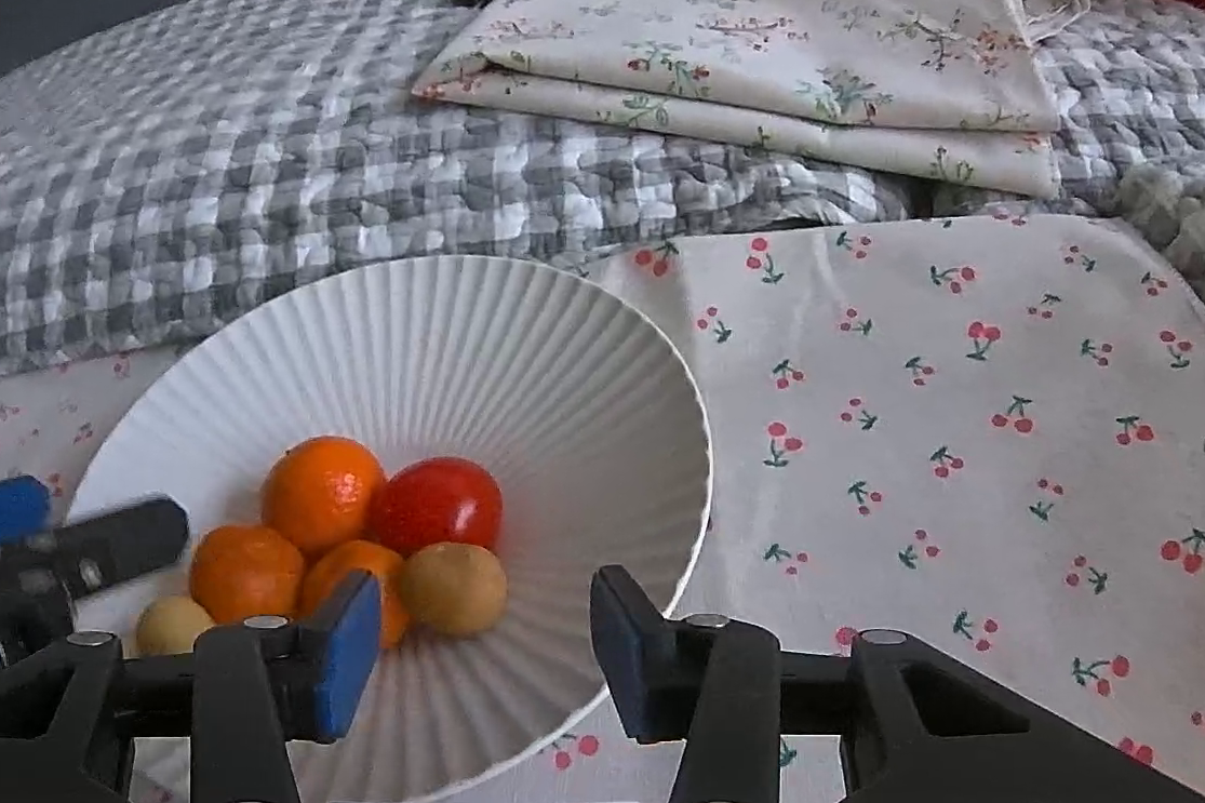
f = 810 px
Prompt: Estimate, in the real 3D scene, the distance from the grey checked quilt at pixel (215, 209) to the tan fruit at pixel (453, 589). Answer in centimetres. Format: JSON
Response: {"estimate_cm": 25.4}

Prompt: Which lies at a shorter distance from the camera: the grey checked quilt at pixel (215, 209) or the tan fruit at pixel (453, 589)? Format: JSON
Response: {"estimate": "tan fruit"}

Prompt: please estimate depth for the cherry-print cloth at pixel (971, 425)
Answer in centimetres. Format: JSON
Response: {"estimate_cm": 23.4}

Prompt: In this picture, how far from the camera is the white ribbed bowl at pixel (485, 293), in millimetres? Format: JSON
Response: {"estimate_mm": 297}

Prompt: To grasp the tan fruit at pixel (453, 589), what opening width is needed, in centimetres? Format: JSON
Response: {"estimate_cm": 3.0}

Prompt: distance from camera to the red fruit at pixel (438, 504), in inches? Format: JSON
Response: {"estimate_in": 9.2}

